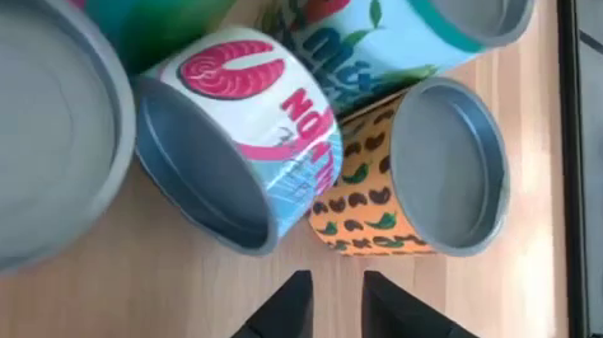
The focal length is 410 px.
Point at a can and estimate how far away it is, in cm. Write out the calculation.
Position in the image: (417, 201)
Edges: (408, 252), (410, 89)
Size in the image = √((410 − 408)² + (252 − 89)²) = 163 px
Real size ≈ 5.7 cm
Distance from the camera = focal length × real size / size in the image = 410 × 5.7 / 163 = 14.3 cm
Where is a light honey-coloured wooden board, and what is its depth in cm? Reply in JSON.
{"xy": [138, 301], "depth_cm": 14.1}
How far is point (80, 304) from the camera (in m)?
0.132
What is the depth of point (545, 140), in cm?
57.0
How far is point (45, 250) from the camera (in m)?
0.083
